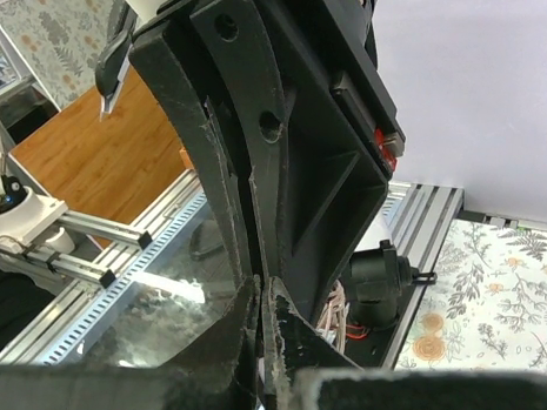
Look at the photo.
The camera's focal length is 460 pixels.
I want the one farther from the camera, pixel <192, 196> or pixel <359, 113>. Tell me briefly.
Pixel <192, 196> is deeper.
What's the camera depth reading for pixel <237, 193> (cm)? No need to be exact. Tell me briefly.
The depth is 16 centimeters.
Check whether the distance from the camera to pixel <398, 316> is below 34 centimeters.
no
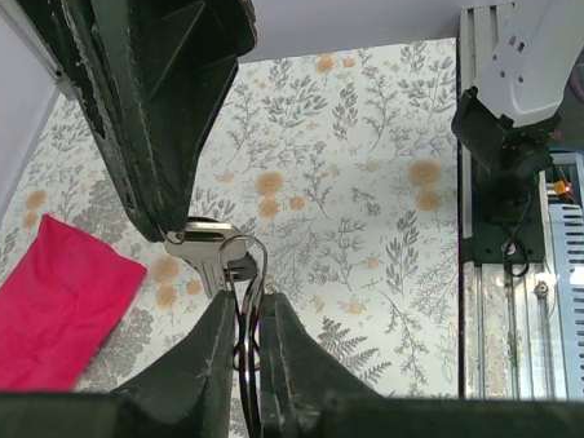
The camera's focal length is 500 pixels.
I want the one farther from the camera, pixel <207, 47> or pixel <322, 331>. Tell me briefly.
Pixel <322, 331> is deeper.
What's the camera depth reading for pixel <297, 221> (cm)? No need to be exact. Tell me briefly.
The depth is 65 centimeters.
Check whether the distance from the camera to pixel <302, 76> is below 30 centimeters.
no
